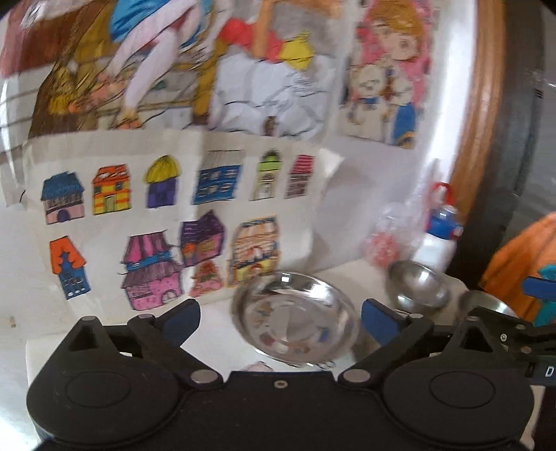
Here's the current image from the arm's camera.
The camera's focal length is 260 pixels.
The point at (x=346, y=88) closer than the point at (x=182, y=76)? Format: JSON
Answer:
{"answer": false}
How far from the camera would you say the point at (x=392, y=324) is in centimeters? Format: JSON
Answer:
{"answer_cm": 10.3}
How far away from the viewer does the point at (x=301, y=409) sit in centimeters? Format: JSON
Answer:
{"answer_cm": 4.8}
Which one is farther, camera-wise: the point at (x=125, y=290) or the point at (x=311, y=141)? Format: JSON
Answer:
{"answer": "point at (x=311, y=141)"}
What depth does the camera see the point at (x=128, y=199) at in centimeters? Format: JSON
Answer:
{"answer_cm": 22.7}
